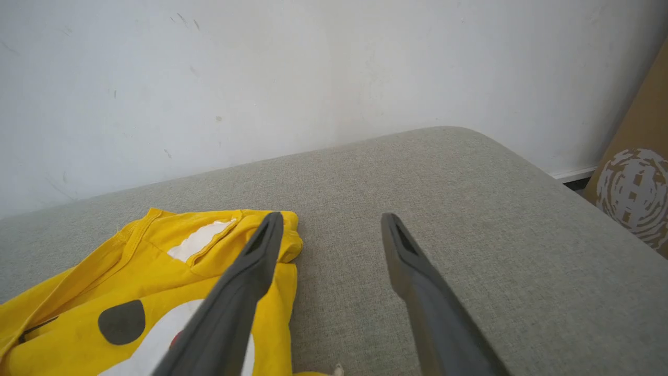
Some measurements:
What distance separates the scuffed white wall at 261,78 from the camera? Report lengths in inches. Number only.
17.6
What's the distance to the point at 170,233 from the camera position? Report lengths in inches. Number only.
10.1
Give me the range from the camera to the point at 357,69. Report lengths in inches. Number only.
18.0
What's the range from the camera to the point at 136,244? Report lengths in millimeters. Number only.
249
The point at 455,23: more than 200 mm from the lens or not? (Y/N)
Y
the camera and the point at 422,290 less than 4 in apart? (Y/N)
Y
